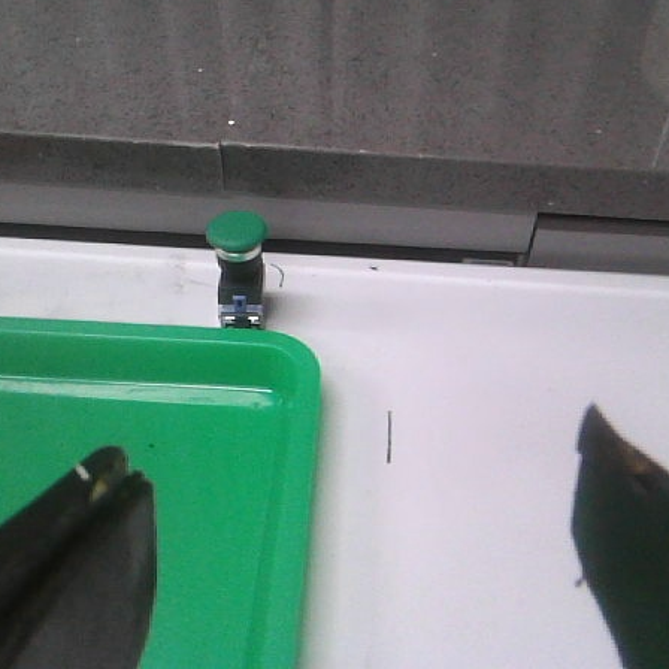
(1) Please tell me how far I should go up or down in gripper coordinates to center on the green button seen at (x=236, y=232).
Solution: 2.1 inches down
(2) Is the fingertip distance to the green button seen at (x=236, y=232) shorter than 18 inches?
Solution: yes
